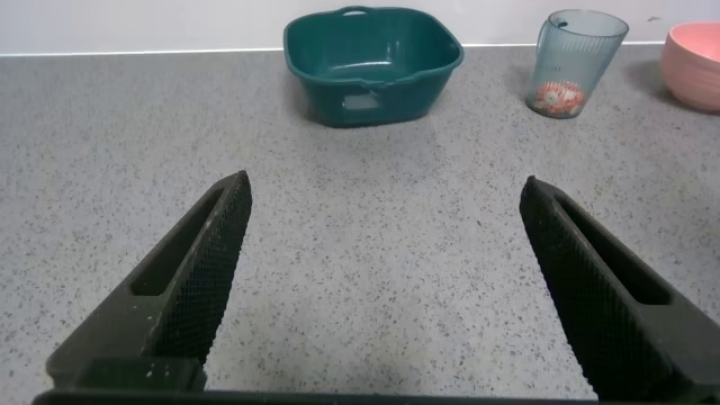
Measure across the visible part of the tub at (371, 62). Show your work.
Actual size ≈ 19.8 cm
Edge pixels: (293, 73), (464, 56)
Size in pixels = √((464 - 293)² + (73 - 56)²) = 172 px
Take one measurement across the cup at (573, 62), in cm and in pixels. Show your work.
Actual size ≈ 8.2 cm
Edge pixels: (536, 42), (600, 77)
Size in pixels = √((600 - 536)² + (77 - 42)²) = 73 px
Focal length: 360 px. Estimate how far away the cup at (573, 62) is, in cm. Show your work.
Distance = focal length × actual size / size in pixels = 360 × 8.2 / 73 = 40.4 cm
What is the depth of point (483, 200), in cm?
36.6
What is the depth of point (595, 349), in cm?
8.2
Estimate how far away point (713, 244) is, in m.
0.324
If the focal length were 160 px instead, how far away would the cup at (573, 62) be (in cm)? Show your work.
Distance = focal length × actual size / size in pixels = 160 × 8.2 / 73 = 18.0 cm
